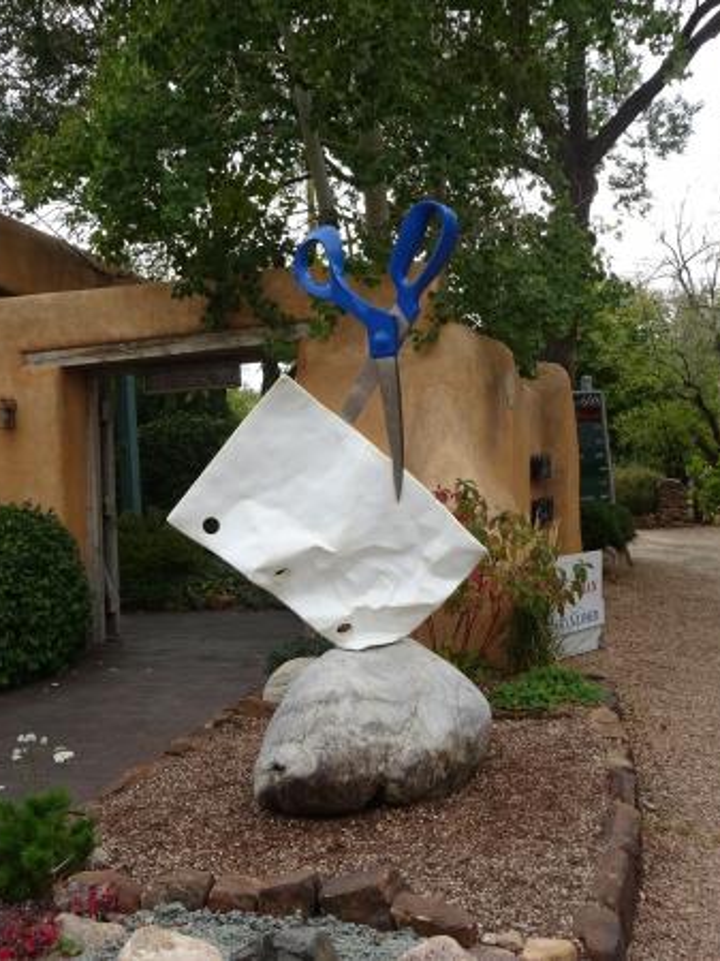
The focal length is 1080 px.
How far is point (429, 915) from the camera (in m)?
3.365
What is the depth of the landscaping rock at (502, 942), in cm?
331.2
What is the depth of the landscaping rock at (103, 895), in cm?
363.5
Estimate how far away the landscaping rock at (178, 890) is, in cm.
360.5
